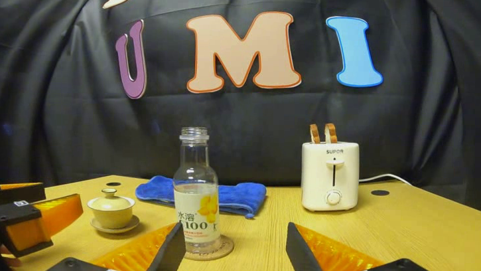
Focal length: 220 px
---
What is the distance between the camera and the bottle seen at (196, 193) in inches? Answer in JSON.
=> {"value_in": 10.5}
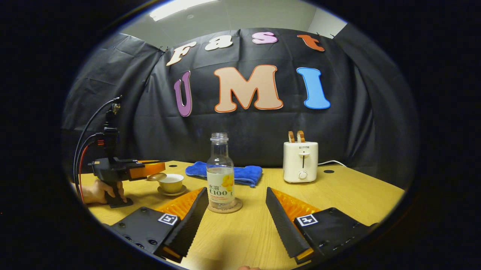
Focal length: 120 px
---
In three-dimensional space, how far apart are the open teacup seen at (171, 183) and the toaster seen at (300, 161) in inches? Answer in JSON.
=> {"value_in": 16.7}
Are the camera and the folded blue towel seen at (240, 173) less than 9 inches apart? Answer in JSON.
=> {"value": false}
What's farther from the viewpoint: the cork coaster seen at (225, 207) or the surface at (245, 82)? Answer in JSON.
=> {"value": "surface at (245, 82)"}
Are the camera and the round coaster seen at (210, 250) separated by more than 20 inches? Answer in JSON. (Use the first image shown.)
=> {"value": false}
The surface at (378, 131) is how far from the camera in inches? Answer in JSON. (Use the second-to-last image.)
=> {"value_in": 22.8}
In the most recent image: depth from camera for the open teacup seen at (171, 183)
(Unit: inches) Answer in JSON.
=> {"value_in": 11.1}
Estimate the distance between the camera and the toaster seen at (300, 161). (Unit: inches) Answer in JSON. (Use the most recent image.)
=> {"value_in": 14.6}
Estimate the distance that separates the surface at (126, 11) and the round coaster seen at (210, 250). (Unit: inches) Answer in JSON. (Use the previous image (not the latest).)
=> {"value_in": 43.0}
